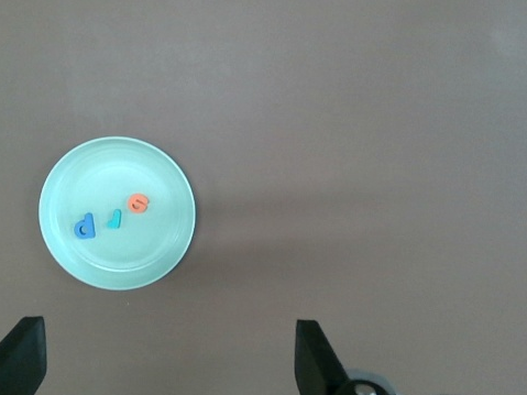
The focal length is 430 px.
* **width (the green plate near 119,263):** 7.8 inches
